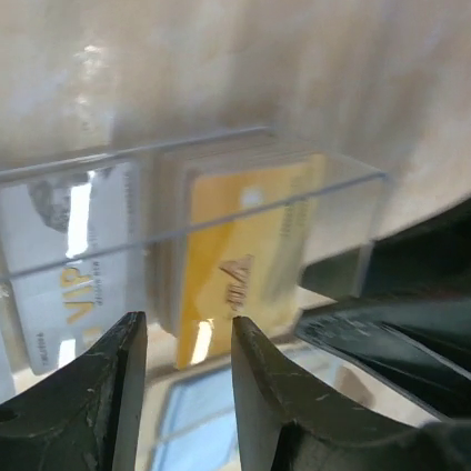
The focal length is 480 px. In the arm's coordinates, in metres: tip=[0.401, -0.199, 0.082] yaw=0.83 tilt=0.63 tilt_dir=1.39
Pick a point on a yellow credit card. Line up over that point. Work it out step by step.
Yellow credit card: pixel (244, 252)
Spot straight below the gripper: (110, 251)
Offset right in the picture ≈ 0.044 m
Offset up in the picture ≈ 0.001 m
Picture right, in the arm's axes = (cos(yaw), sin(yaw)) = (cos(0.83), sin(0.83)) = (0.675, 0.738)
Picture up, in the arm's axes = (-sin(yaw), cos(yaw)) = (-0.738, 0.675)
Move = offset right × picture right + offset up × picture up = 0.044 × (0.675, 0.738) + 0.001 × (-0.738, 0.675) = (0.029, 0.033) m
Target = tip + move = (0.401, -0.199) + (0.029, 0.033) = (0.430, -0.166) m
Distance to move = √(0.029² + 0.033²) = 0.044 m
Lined up to begin with (within 0.02 m)? 0.044 ≥ 0.02, so no
